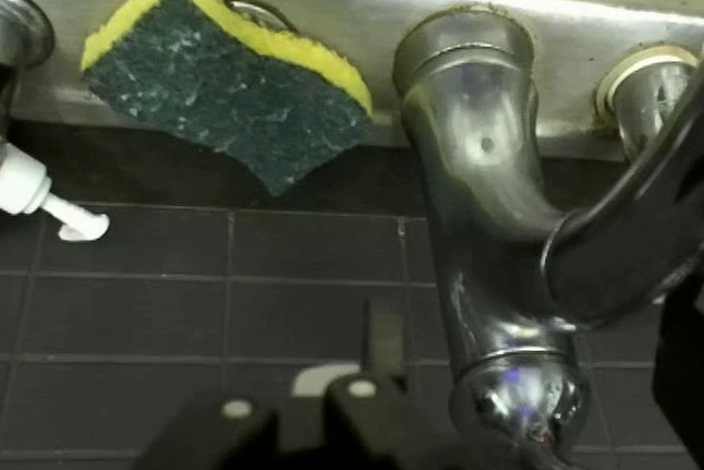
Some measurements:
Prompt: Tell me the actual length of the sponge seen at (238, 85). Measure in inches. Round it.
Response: 4

